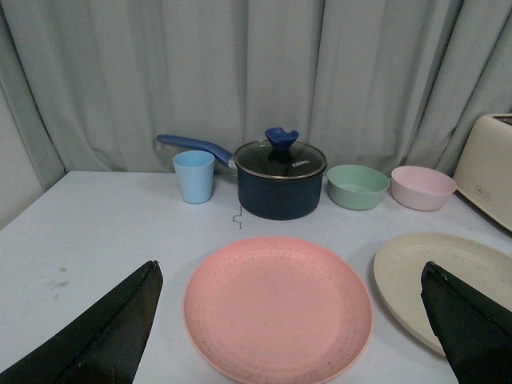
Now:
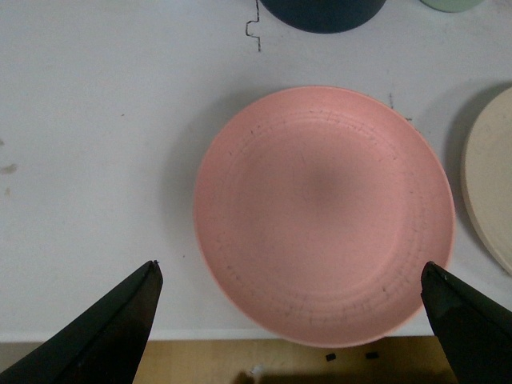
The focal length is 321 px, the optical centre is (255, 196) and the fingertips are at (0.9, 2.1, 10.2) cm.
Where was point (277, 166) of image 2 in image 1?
[246, 283]
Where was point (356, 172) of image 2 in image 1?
[303, 286]
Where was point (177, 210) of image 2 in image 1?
[170, 311]
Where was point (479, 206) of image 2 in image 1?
[399, 308]
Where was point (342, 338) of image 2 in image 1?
out of view
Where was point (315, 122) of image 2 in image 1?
[273, 259]
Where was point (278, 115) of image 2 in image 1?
[248, 254]
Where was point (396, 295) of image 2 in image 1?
[338, 365]
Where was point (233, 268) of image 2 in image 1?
[206, 342]
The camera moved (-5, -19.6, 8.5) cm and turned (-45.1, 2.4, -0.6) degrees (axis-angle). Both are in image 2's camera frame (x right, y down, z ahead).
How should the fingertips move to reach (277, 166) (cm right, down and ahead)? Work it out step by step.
In image 1: (246, 283)
Lens distortion: small
Corrected for the turn = (246, 283) rotated by (45.1, -2.4, 0.6) degrees = (230, 11)
Parallax in y = 11 − 166 = -155 px
Pixels from centre = 11 − 196 = -185 px
Depth = (focal length × move down − pixels from centre × move ahead) ÷ parallax = (321 × (-19.6) − (-185) × 8.5) ÷ (-155) = (-6291.6 − (-1572.5)) ÷ (-155) = -4719.1 ÷ (-155) = 30.4 cm
Right of the camera = (x − centre x) × depth ÷ focal length = (277 − 255) × 30.4 ÷ 321 = 2.1 cm
Down from the camera = (y − centre y) × depth ÷ focal length = (166 − 196) × 30.4 ÷ 321 = -2.8 cm
Offset = (right, down, depth) − fingertips = (2.1, -2.8, 30.4) − (0.9, 2.1, 10.2) = (1.2, -4.9, 20.2) cm
Would closing now pinch that exact spot? no
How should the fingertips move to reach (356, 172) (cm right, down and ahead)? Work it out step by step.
In image 1: (303, 286)
Lens distortion: small
Corrected for the turn = (303, 286) rotated by (45.1, -2.4, 0.6) degrees = (293, 16)
Parallax in y = 16 − 172 = -156 px
Pixels from centre = 16 − 196 = -180 px
Depth = (focal length × move down − pixels from centre × move ahead) ÷ parallax = (321 × (-19.6) − (-180) × 8.5) ÷ (-156) = (-6291.6 − (-1530)) ÷ (-156) = -4761.6 ÷ (-156) = 30.5 cm
Right of the camera = (x − centre x) × depth ÷ focal length = (356 − 255) × 30.5 ÷ 321 = 9.6 cm
Down from the camera = (y − centre y) × depth ÷ focal length = (172 − 196) × 30.5 ÷ 321 = -2.3 cm
Offset = (right, down, depth) − fingertips = (9.6, -2.3, 30.5) − (0.9, 2.1, 10.2) = (8.7, -4.4, 20.3) cm
Would closing now pinch that exact spot? no
